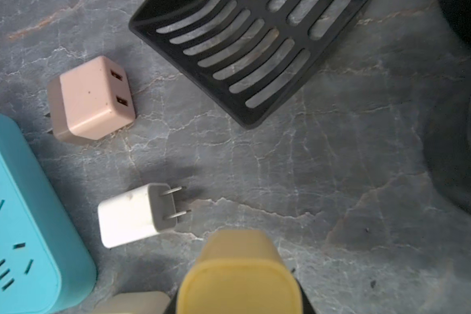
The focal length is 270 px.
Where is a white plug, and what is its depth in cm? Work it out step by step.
Pixel: (138, 213)
Endpoints: (100, 226), (173, 202)
Apparent size = √((173 − 100)² + (226 − 202)²) = 77 px
Real size ≈ 4.3 cm
Distance = focal length × real size / apparent size = 270 × 4.3 / 77 = 15.1 cm
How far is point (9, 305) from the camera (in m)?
0.153
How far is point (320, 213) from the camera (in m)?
0.147
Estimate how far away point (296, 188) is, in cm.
15.2
